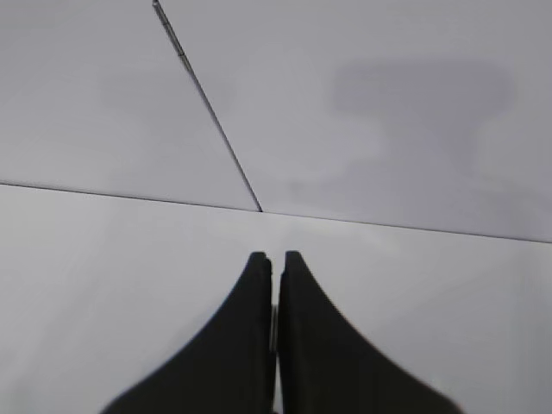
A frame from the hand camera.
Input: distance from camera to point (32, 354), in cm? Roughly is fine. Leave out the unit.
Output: 36
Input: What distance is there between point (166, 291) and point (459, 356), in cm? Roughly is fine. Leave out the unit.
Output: 23
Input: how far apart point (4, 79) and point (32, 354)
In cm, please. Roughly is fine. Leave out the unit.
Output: 23
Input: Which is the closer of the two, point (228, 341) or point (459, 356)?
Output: point (228, 341)
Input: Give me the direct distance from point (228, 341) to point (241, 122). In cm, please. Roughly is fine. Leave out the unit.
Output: 23
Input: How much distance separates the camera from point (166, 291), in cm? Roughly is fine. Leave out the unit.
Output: 37
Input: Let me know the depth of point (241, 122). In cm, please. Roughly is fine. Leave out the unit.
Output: 29
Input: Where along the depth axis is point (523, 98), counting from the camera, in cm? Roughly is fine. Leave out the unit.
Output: 21
